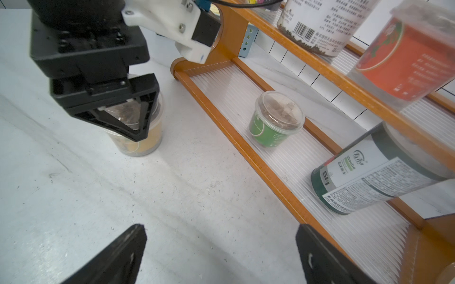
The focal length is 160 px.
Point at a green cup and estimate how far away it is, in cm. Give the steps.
Position in the image: (278, 117)
Edges: (250, 133), (295, 103)
Apparent size = √((295 − 250)² + (133 − 103)²) = 54 px
Real size ≈ 8.5 cm
Depth = focal length × real size / apparent size = 160 × 8.5 / 54 = 25.2 cm
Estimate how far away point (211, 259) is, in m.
0.18
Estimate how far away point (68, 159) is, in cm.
20.6
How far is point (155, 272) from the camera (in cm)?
16.5
